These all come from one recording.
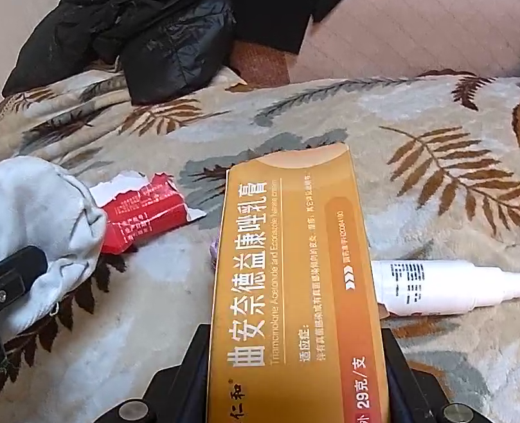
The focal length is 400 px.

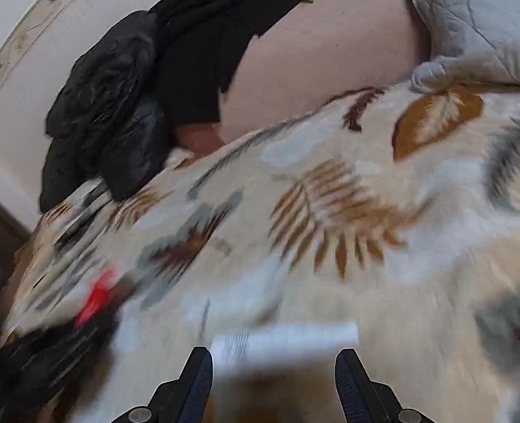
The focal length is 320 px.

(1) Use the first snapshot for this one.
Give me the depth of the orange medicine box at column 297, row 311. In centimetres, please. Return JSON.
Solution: {"estimate_cm": 10.2}
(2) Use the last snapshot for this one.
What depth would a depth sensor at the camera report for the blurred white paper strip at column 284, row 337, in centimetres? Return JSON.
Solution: {"estimate_cm": 18.1}
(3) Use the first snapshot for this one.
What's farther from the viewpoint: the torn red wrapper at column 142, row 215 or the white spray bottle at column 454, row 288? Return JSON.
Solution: {"estimate": "torn red wrapper"}
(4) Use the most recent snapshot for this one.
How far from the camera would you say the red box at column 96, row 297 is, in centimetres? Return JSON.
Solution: {"estimate_cm": 32.6}
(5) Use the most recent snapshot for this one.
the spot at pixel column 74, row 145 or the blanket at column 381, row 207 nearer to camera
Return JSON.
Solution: {"estimate": "blanket at column 381, row 207"}
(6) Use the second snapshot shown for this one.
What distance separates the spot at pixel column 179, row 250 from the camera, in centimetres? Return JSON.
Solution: {"estimate_cm": 34.4}
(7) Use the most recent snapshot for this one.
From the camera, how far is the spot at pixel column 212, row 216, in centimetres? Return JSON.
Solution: {"estimate_cm": 35.8}
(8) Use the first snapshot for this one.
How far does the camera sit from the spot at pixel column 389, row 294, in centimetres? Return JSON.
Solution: {"estimate_cm": 18.6}
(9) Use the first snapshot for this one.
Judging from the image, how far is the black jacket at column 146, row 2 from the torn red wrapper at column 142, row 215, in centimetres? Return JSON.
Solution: {"estimate_cm": 37.1}
